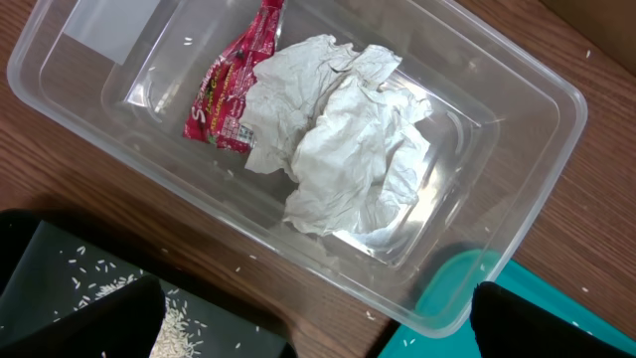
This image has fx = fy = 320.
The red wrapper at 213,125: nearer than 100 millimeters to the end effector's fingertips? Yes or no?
No.
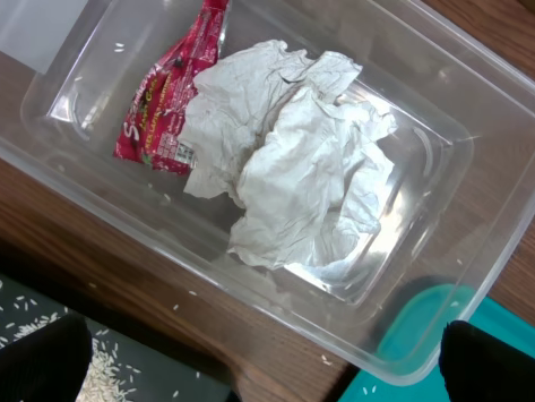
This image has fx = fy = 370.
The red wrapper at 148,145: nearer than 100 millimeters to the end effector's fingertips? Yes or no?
No.
